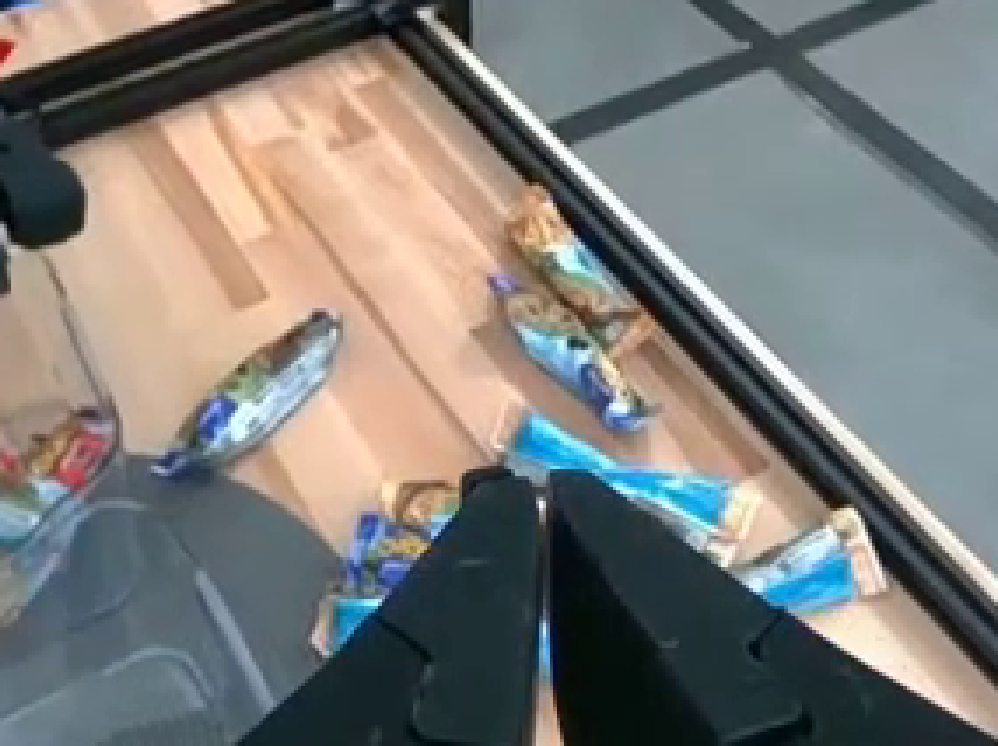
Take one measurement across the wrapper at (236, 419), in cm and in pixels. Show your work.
Physical size: about 12.4 cm
Endpoints: (180, 476), (339, 317)
Size in pixels = sqrt((339 - 180)^2 + (476 - 317)^2) = 225 px
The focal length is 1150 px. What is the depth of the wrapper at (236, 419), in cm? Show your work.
Depth = focal length * physical size / size in pixels = 1150 * 12.4 / 225 = 63.4 cm
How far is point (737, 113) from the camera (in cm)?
211.9
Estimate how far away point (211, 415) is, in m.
0.603
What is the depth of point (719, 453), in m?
0.602
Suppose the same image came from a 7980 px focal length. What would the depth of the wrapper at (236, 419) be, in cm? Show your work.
Depth = focal length * physical size / size in pixels = 7980 * 12.4 / 225 = 439.8 cm
